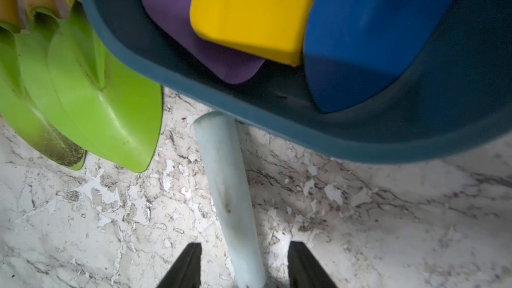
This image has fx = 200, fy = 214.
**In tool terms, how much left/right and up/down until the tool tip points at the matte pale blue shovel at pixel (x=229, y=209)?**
0.6 cm to the left, 0.4 cm up

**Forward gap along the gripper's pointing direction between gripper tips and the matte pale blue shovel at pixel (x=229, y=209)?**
2.4 cm

